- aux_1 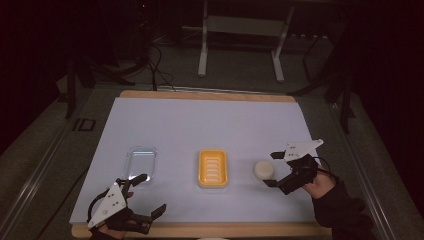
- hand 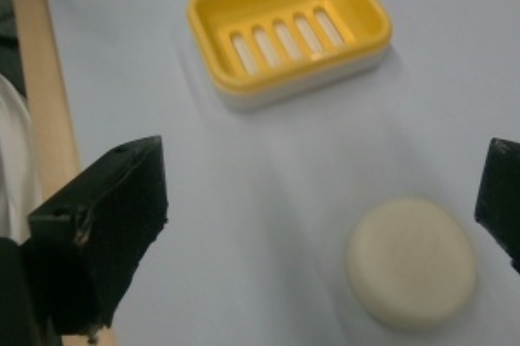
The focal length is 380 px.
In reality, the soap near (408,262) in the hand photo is 7 centimetres wide.
